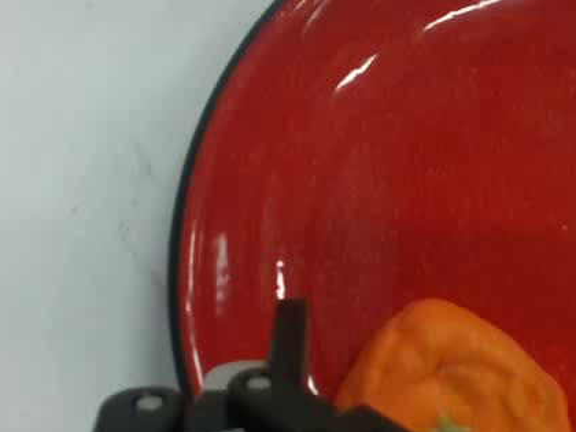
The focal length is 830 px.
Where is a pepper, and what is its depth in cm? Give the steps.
Position in the image: (457, 388)
Endpoints: (367, 342), (571, 431)
Span in pixels = √((571 − 367)² + (431 − 342)²) = 223 px
Physical span ≈ 5.7 cm
Distance from the camera = focal length × physical span / span in pixels = 830 × 5.7 / 223 = 21.2 cm
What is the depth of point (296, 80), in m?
0.265
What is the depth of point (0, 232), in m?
0.277
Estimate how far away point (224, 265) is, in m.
0.245
